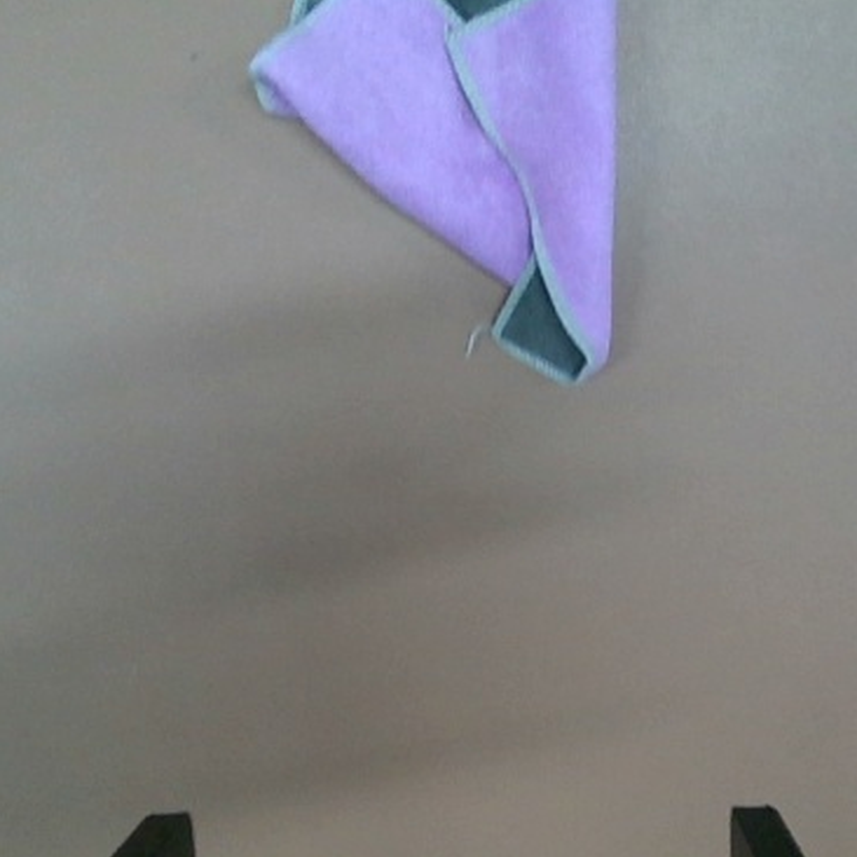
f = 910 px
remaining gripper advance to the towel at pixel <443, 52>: 29.0 centimeters.
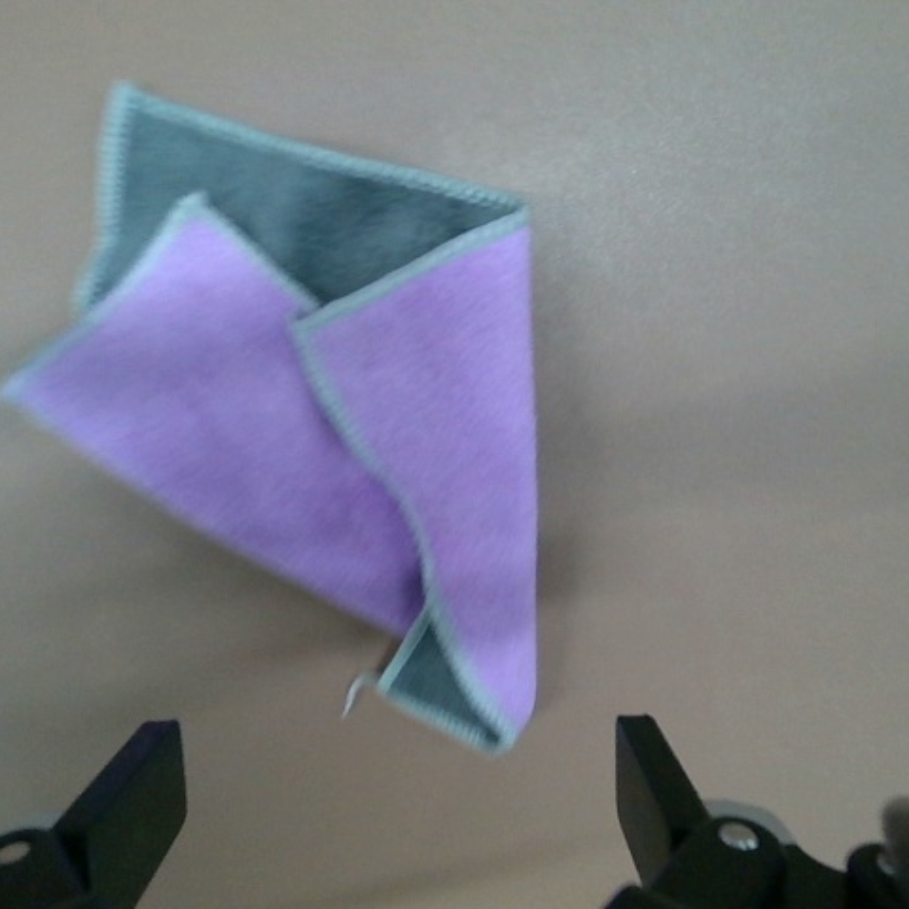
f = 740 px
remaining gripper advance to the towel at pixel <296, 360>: 10.6 centimeters.
